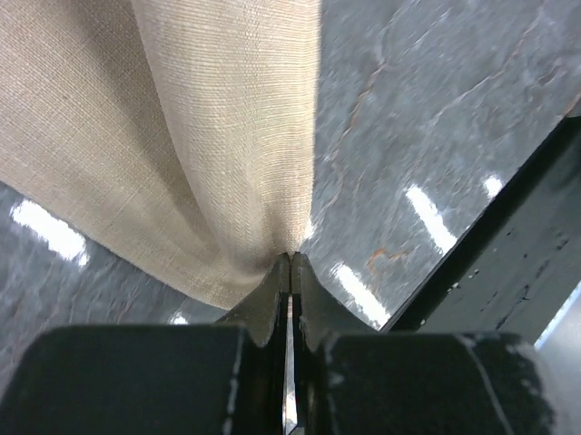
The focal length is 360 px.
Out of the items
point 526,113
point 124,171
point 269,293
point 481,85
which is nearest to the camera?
point 269,293

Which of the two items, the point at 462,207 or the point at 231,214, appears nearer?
the point at 231,214

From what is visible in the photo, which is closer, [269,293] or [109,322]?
[269,293]

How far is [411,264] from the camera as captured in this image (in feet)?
0.673

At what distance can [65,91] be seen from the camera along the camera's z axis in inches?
4.56

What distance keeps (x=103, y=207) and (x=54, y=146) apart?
0.025 metres

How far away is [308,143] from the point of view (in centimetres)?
15.4

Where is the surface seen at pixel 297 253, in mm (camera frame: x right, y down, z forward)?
(1, 14, 147)

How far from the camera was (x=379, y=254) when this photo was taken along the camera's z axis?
0.193 m

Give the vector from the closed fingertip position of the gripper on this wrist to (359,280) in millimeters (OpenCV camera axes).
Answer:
(36, 14, 40)

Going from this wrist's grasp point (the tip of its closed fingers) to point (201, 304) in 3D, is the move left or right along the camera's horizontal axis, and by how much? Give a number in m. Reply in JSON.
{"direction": "left", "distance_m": 0.039}

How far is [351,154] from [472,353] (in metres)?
0.145

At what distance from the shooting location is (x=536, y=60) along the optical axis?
21.8cm

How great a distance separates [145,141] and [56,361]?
0.362 ft

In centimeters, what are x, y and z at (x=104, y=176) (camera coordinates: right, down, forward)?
(-6.8, -1.5, 12.6)

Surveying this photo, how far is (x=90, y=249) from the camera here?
0.129 m

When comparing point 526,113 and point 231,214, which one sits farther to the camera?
point 526,113

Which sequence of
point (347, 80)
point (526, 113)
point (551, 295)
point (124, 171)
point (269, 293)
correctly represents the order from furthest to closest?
point (551, 295) > point (526, 113) > point (347, 80) > point (124, 171) > point (269, 293)

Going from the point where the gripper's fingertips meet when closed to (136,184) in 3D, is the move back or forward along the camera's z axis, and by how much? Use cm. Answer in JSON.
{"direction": "back", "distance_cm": 1.8}

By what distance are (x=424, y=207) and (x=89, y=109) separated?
0.166m

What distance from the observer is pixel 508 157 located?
0.225m

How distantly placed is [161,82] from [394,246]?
0.459 ft

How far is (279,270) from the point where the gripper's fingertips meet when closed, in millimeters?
27

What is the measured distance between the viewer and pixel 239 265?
146mm

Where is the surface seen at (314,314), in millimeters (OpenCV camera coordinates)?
(5, 23, 85)

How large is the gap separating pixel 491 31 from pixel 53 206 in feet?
0.753

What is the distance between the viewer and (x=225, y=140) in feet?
0.409
